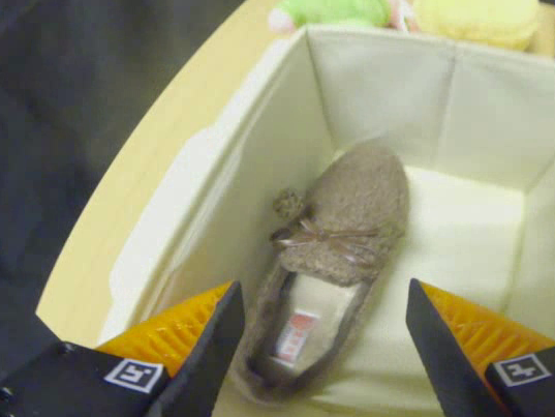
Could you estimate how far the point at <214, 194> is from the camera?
0.167 m
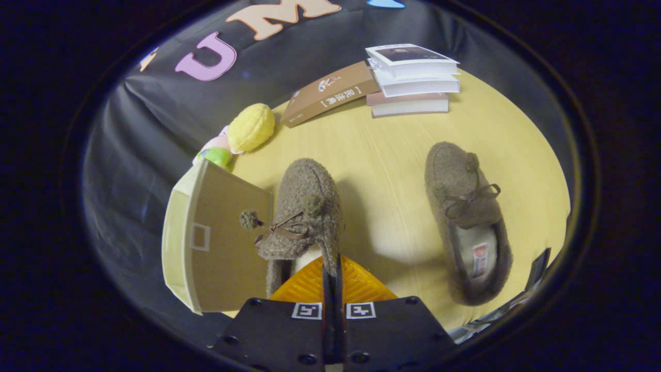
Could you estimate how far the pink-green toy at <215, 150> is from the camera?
0.447 m
